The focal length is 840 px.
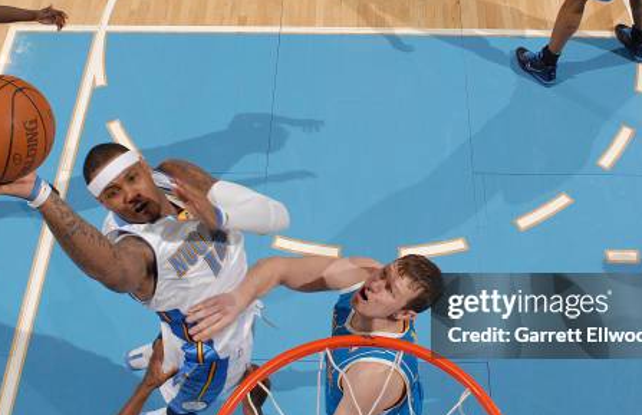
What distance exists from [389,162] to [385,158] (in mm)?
50

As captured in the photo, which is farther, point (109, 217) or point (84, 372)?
point (84, 372)

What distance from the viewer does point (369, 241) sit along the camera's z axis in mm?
5645

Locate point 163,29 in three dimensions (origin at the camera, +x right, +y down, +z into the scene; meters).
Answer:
(-1.30, -1.47, 7.05)

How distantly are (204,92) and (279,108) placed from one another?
622mm

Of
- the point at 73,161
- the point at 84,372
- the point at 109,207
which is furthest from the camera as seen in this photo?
the point at 73,161

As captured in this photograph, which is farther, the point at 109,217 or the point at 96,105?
the point at 96,105

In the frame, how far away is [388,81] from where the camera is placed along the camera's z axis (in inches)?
260

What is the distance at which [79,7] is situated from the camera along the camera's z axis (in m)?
7.20

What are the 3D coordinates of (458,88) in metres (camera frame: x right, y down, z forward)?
(1.07, -0.92, 6.52)

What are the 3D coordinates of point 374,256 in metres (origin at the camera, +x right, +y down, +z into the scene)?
(0.35, 0.32, 5.56)

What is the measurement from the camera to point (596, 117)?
628 cm

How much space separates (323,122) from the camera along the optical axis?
632 centimetres

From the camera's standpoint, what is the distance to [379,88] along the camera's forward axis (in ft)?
21.5

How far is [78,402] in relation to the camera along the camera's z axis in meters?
5.03

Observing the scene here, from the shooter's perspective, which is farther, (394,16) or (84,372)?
(394,16)

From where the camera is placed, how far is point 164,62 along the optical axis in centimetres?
678

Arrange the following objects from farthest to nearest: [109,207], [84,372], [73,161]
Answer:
[73,161] → [84,372] → [109,207]

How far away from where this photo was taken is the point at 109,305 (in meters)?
5.45

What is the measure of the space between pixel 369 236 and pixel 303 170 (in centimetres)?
74

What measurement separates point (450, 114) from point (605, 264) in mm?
1647

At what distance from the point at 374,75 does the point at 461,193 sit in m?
1.33

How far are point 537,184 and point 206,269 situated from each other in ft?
9.50
